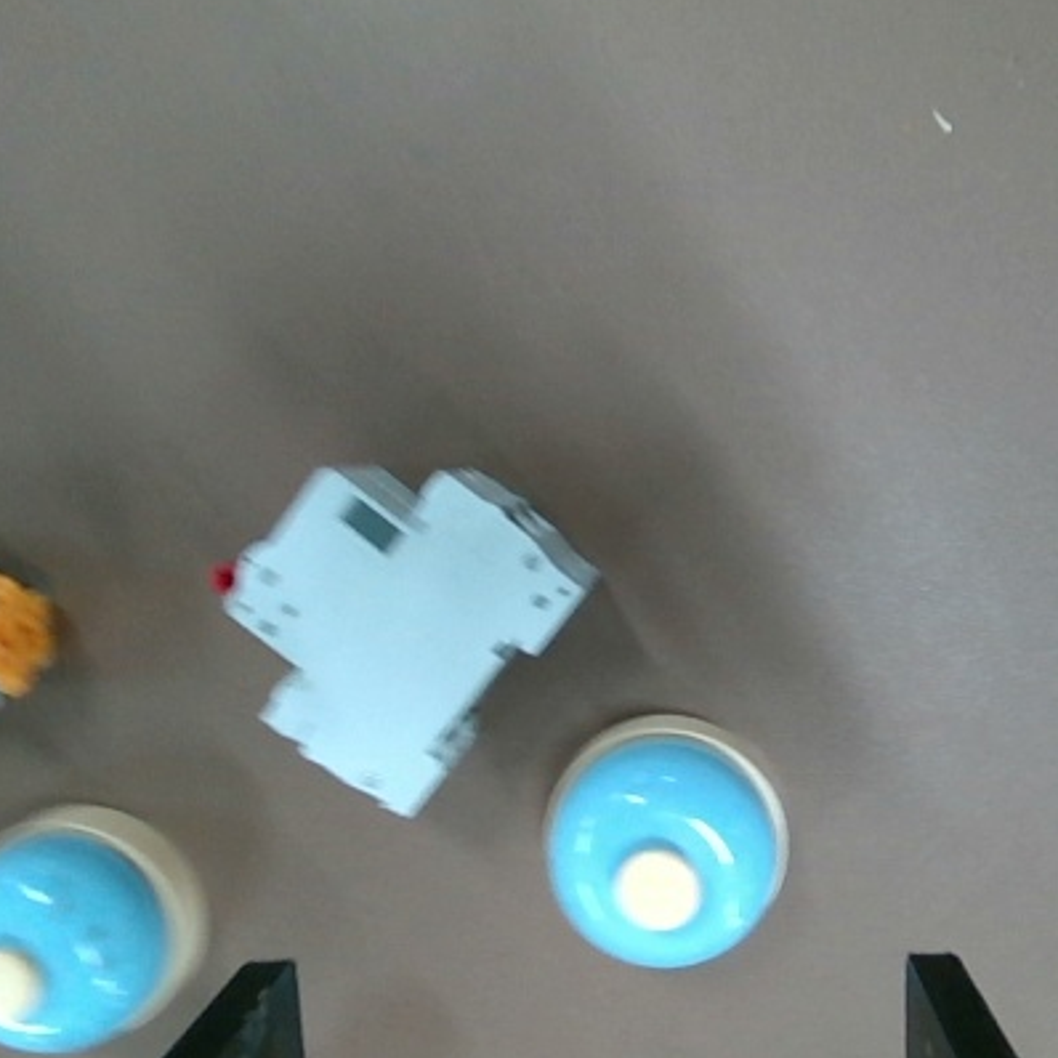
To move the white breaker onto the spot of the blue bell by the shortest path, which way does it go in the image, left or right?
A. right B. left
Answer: A
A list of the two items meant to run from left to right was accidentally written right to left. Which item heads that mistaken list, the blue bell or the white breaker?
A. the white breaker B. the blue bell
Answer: B
